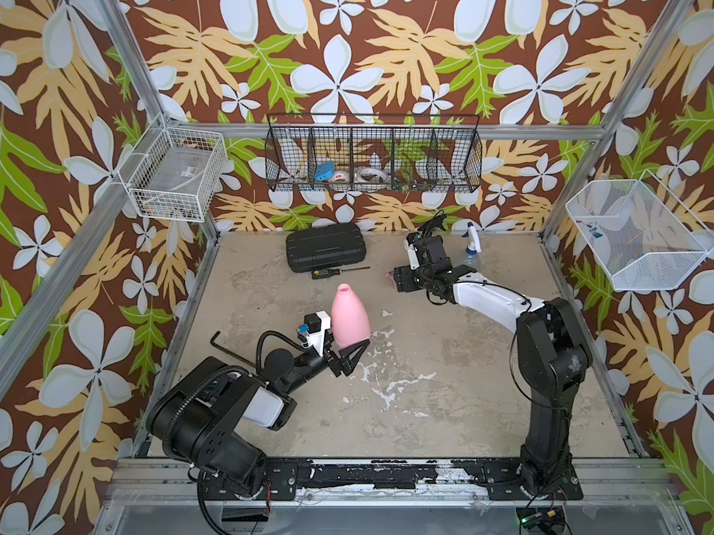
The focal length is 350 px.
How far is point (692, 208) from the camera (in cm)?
70.4
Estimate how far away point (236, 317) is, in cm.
102.5
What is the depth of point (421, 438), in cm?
81.8
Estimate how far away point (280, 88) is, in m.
0.880
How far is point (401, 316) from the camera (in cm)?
101.8
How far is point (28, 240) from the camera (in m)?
0.565
